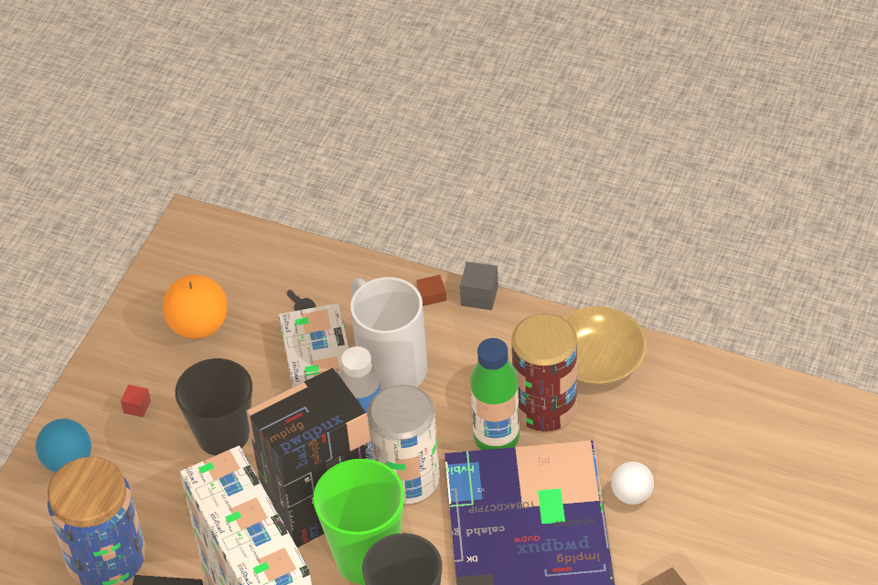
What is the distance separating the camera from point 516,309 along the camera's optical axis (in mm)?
2452

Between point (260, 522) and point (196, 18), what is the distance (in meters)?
1.895

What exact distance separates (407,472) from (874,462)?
0.479 meters

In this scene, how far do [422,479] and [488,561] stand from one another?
0.107 meters

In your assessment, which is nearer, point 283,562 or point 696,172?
point 283,562

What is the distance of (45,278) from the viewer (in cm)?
343.8

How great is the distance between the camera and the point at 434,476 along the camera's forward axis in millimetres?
2286

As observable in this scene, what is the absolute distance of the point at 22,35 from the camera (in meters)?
3.778

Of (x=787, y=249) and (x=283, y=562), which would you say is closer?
(x=283, y=562)

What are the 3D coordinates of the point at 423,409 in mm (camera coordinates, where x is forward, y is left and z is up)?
(2222, 15, -115)

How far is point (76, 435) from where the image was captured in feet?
7.576

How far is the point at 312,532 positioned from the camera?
2265 millimetres

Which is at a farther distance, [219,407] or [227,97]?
[227,97]

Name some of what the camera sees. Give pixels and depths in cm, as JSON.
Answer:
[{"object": "can", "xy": [545, 371], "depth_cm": 226.2}, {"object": "ball", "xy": [62, 443], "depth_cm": 230.1}]

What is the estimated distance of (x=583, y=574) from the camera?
222.1cm

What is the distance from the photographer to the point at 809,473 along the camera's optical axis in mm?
2299

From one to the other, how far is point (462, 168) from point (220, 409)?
1240 mm

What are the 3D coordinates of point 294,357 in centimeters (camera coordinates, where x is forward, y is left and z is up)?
(239.0, 15.2, -6.9)
